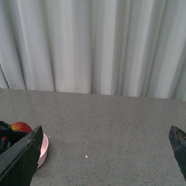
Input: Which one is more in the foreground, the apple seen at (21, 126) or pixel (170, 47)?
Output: The apple seen at (21, 126).
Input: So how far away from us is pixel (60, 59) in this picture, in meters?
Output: 0.657 meters.
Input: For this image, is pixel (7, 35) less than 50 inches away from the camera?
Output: Yes.
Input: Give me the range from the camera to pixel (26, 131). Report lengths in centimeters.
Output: 38.1 centimeters.
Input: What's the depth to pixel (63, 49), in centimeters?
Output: 63.3 centimeters.
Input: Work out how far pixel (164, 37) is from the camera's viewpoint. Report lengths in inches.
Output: 24.2 inches.
